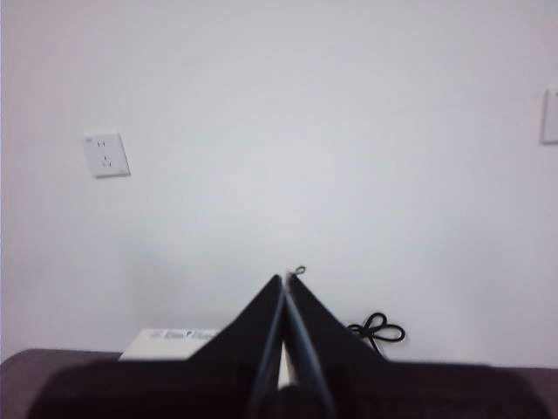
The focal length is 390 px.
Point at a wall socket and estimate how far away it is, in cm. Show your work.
Location: (105, 153)
Edge pixels: (104, 135), (109, 176)
Apparent size = √((109 − 104)² + (176 − 135)²) = 41 px
Real size ≈ 8.5 cm
Depth = focal length × real size ÷ apparent size = 390 × 8.5 ÷ 41 = 80.9 cm
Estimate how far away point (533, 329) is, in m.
0.80
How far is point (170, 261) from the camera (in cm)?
87.4
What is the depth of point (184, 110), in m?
0.75
